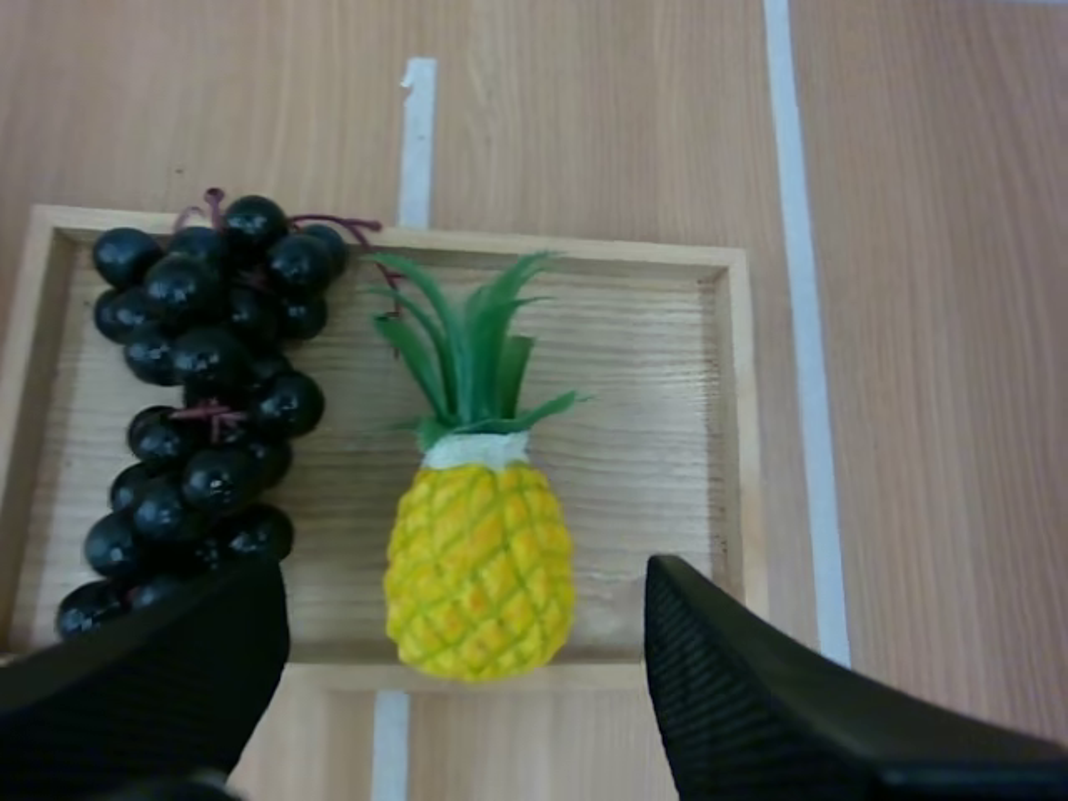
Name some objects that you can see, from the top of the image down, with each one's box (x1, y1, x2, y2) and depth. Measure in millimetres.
1. black grape bunch: [55, 189, 380, 639]; 185 mm
2. wooden tray: [0, 207, 766, 689]; 246 mm
3. yellow toy pineapple: [375, 254, 577, 683]; 174 mm

